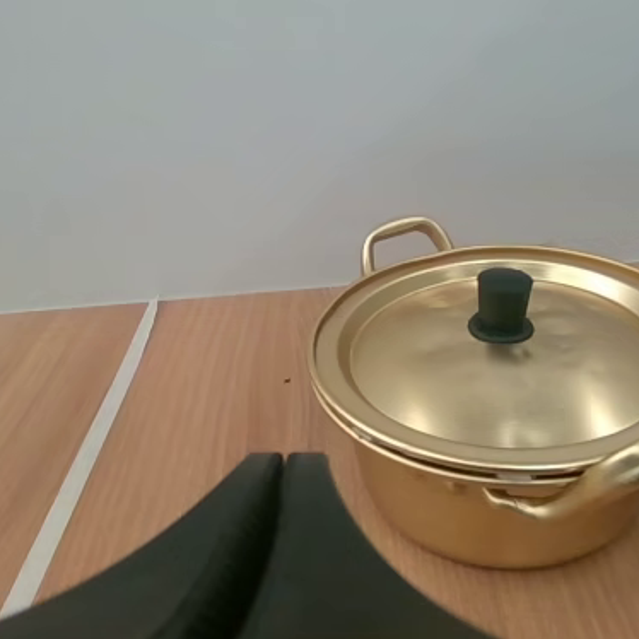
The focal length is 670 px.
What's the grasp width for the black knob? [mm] 20 millimeters.
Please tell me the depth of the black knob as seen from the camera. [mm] 268 millimeters.
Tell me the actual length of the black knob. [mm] 32 millimeters.
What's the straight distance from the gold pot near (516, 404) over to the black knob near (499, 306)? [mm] 44 millimeters.
